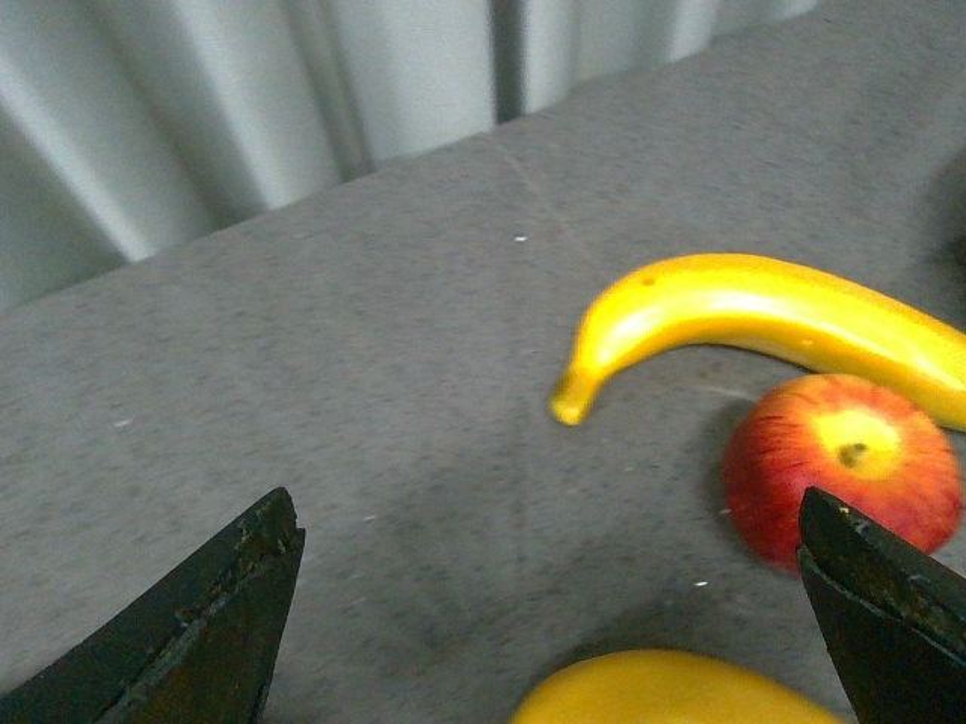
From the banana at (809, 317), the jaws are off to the left as seen in the photo.
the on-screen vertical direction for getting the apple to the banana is up
